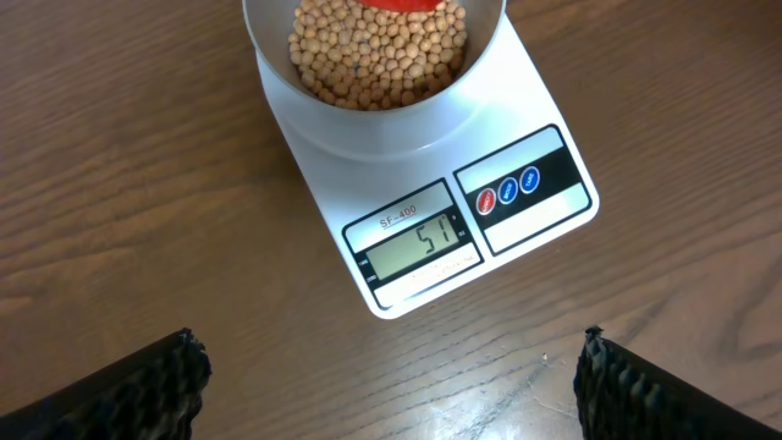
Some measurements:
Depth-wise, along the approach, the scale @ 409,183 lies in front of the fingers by 14.6 centimetres.
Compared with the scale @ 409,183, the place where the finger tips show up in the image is lower.
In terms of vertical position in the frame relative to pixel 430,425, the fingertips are further up.
